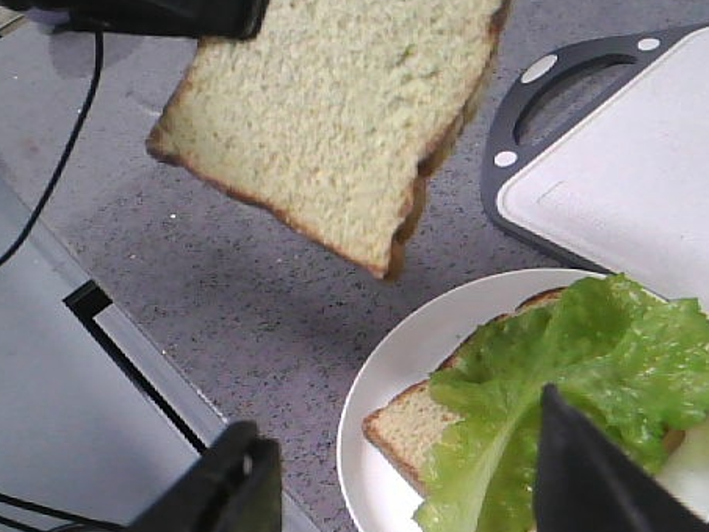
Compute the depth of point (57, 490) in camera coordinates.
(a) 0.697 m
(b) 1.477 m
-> b
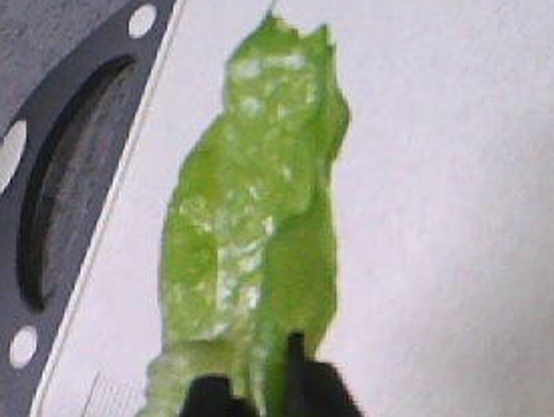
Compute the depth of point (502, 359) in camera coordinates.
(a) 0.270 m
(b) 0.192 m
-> a
